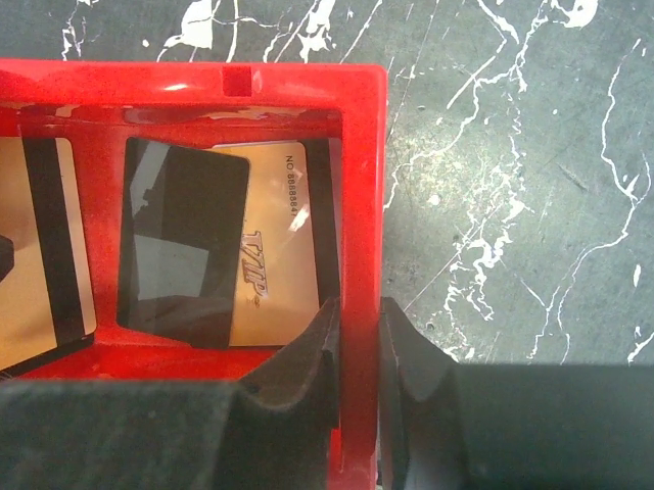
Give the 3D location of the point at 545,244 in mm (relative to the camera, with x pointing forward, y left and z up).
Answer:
(193, -99, 0)

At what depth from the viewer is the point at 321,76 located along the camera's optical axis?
10.4 centimetres

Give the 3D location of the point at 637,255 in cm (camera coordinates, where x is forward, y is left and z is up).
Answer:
(19.1, -14.3, -0.5)

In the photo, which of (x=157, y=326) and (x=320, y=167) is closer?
(x=320, y=167)

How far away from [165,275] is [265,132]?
0.247 ft

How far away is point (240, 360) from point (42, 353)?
78mm

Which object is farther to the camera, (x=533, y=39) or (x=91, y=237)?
(x=91, y=237)

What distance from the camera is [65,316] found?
194 millimetres

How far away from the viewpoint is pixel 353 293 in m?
0.12

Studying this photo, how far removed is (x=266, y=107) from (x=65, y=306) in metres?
0.14

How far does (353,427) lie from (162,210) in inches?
4.74

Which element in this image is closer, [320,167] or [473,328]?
[320,167]

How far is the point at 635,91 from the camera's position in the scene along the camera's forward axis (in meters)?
0.18

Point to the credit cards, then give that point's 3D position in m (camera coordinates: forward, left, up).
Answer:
(275, 276), at (0.189, 0.021, -0.013)

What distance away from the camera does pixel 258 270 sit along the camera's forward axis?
0.19 metres

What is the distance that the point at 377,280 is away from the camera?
0.12m

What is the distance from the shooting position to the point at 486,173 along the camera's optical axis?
0.19 metres

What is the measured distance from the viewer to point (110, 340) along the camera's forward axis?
0.21m
